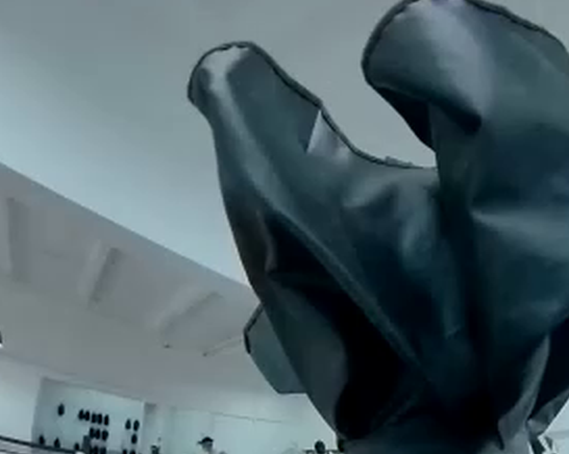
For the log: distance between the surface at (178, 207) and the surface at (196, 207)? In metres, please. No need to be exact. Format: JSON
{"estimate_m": 0.11}

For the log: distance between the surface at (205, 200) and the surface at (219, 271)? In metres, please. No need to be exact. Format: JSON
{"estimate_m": 0.40}

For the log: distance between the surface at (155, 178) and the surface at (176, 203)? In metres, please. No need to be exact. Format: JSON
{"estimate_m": 0.17}

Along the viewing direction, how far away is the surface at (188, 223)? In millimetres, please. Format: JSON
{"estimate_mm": 1812}

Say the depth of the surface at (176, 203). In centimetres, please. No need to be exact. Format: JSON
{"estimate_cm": 181}

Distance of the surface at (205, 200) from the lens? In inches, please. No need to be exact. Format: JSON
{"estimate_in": 76}

